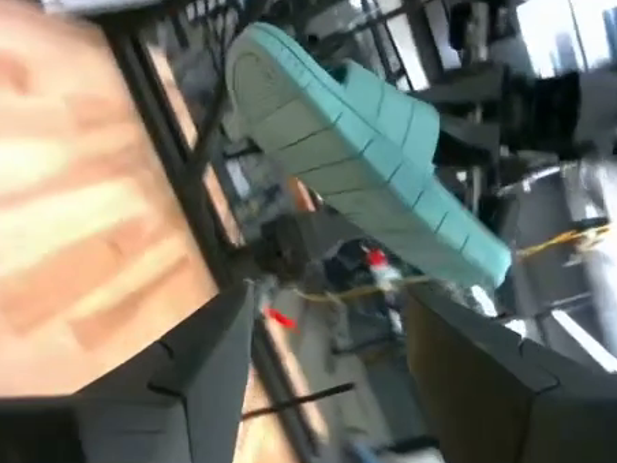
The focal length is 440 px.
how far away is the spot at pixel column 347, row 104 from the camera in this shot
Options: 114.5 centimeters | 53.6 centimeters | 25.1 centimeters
25.1 centimeters
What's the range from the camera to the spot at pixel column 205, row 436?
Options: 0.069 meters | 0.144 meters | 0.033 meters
0.069 meters
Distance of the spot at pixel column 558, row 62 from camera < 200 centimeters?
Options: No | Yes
No
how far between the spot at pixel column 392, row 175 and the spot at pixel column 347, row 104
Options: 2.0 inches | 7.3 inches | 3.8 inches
2.0 inches
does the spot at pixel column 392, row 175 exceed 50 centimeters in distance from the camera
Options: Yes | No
No
